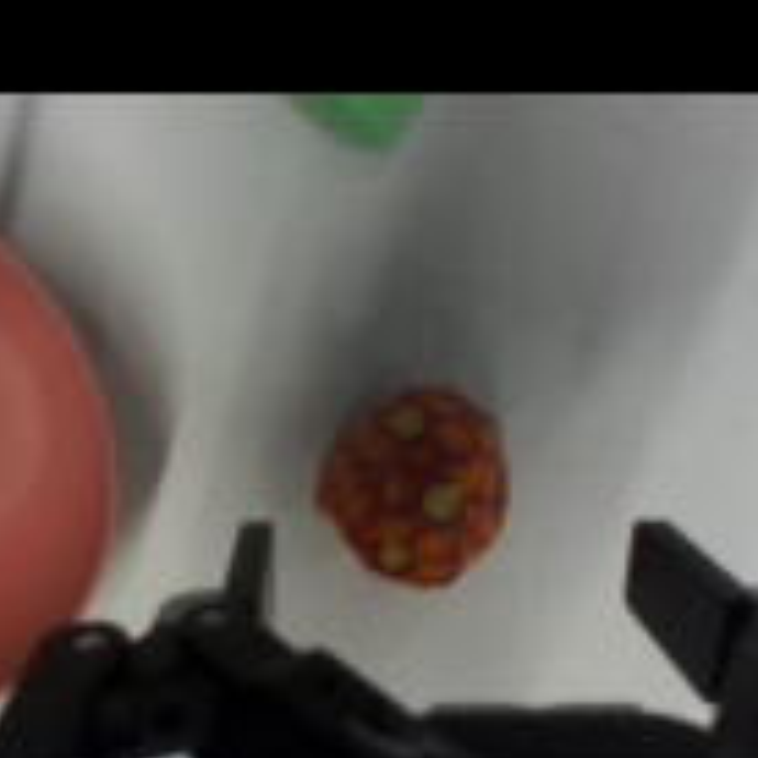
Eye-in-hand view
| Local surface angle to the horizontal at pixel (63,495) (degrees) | 48° |
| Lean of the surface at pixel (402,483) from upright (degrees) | 64° |
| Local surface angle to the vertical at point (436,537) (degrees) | 79° |
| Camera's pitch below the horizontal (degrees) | 80° |
